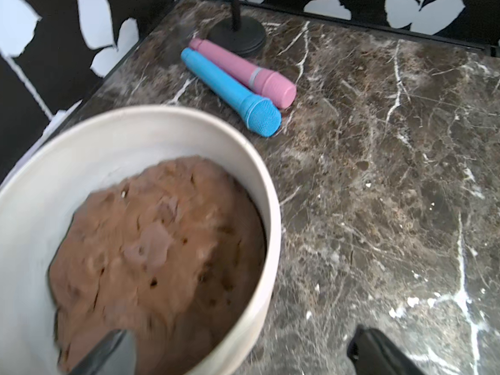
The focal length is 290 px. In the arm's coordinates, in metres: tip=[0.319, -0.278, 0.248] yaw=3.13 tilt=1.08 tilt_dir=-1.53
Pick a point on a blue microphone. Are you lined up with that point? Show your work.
Blue microphone: at (260, 114)
Going straight down, the gripper lands at: (264, 374)
Offset right in the picture ≈ 0.008 m
Offset up in the picture ≈ 0.290 m
Picture right, in the arm's axes = (cos(yaw), sin(yaw)) = (cos(3.13), sin(3.13)) = (-1.000, 0.012)
Picture up, in the arm's axes = (-sin(yaw), cos(yaw)) = (-0.012, -1.000)
Move = offset right × picture right + offset up × picture up = 0.008 × (-1.000, 0.012) + 0.290 × (-0.012, -1.000) = (-0.011, -0.290) m
Goal = tip + move = (0.319, -0.278) + (-0.011, -0.290) = (0.308, -0.568) m
Length of the move = √((-0.011)² + (-0.290)²) = 0.290 m
Lined up (within 0.02 m)? 0.290 ≥ 0.02, so no
